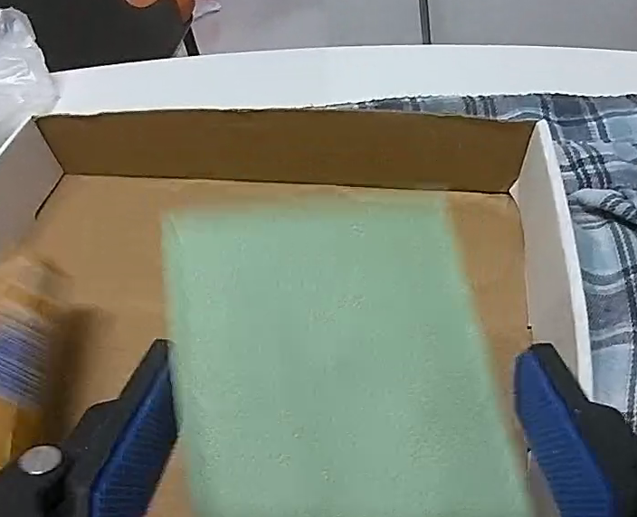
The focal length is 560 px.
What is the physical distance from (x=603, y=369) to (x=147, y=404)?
0.502 feet

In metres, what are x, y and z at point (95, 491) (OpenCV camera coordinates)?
(-0.033, 0.035, 0.074)

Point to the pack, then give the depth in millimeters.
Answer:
(3,359), 180 millimeters

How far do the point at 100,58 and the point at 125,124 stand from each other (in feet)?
2.66

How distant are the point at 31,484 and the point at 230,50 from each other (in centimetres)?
210.9

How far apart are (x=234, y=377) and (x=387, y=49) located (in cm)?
29.0

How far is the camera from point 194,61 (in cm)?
36.4

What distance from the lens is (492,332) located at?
0.619 feet

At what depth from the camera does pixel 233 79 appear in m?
0.34

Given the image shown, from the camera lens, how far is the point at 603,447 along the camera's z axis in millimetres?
77

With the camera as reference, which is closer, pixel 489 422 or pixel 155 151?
pixel 489 422

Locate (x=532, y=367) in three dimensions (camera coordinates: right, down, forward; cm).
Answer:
(4.2, 2.3, 10.4)

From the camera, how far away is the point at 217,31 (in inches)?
83.94

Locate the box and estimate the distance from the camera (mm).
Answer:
(549, 214), 175 mm

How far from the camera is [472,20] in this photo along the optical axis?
1206 mm

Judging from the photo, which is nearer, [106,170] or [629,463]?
[629,463]

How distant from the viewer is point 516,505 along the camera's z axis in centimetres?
9.7

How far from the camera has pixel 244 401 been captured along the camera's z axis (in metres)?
0.10

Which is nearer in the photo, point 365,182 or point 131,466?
point 131,466
